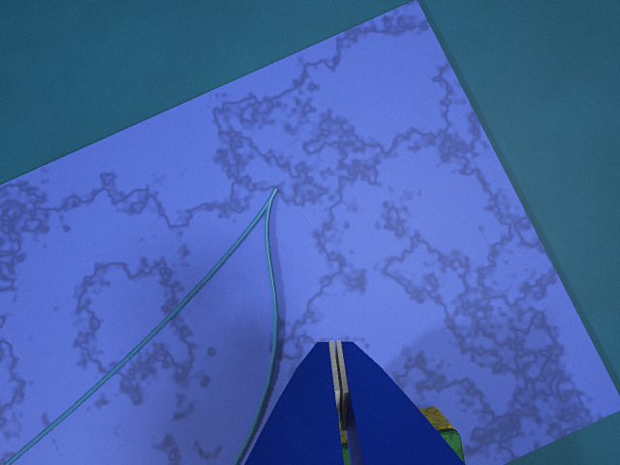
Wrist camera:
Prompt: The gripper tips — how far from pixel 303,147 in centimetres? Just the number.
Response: 16.3

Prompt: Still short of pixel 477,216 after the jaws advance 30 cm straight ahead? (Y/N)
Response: N.

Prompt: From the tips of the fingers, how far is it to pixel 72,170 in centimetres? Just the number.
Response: 22.8

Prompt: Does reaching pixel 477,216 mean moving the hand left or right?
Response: right

